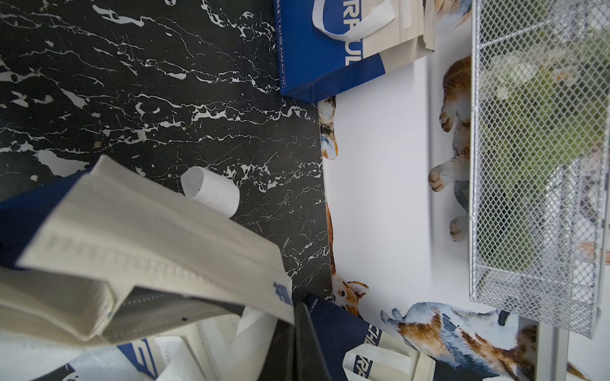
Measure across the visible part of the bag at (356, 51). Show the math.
Actual size ≈ 28.0 cm
Endpoints: (277, 51), (431, 51)
Size in the image = 431 − 277 = 154 px
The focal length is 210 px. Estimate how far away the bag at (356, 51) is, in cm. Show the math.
Depth = focal length × actual size ÷ size in the image = 210 × 28.0 ÷ 154 = 38.2 cm
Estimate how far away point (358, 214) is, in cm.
55.9
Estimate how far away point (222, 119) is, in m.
0.374
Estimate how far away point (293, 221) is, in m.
0.502
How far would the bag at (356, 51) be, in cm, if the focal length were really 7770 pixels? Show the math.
Depth = focal length × actual size ÷ size in the image = 7770 × 28.0 ÷ 154 = 1412.7 cm
